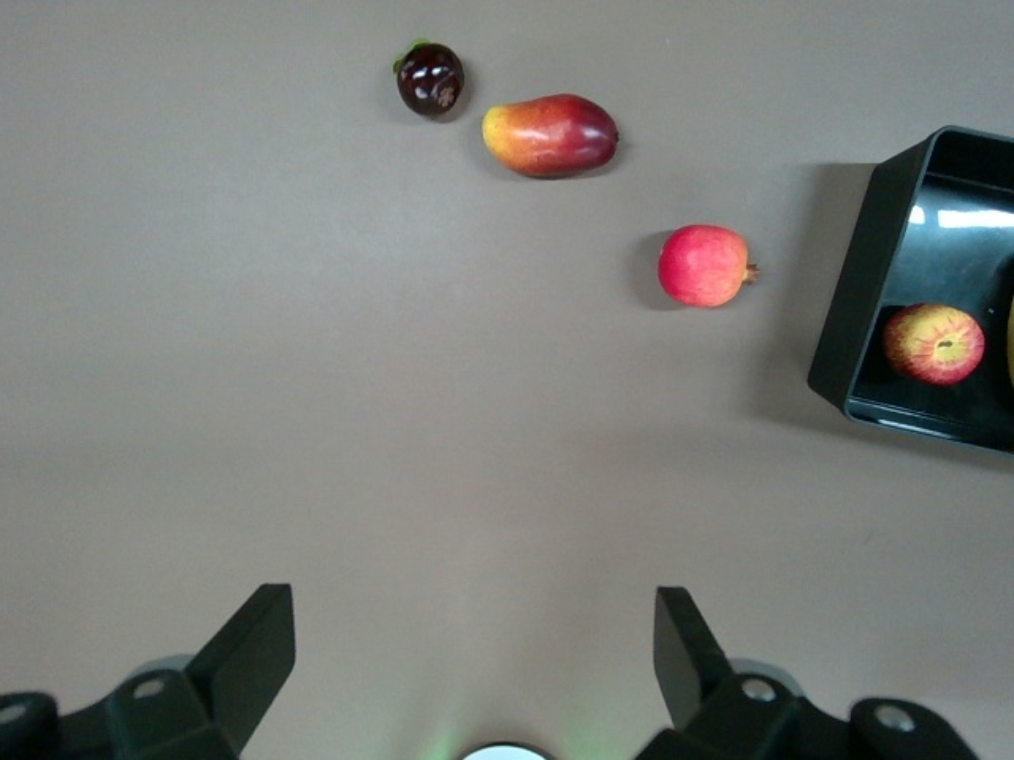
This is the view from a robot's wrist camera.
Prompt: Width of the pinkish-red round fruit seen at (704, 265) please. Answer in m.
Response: 0.082 m.

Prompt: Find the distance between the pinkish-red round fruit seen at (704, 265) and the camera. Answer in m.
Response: 0.529 m.

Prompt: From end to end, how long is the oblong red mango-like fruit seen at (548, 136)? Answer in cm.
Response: 11.5 cm.

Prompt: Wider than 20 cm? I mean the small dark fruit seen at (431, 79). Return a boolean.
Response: False

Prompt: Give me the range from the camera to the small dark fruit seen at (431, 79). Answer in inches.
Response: 21.2 in.

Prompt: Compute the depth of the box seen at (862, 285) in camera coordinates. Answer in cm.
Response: 53.7 cm.

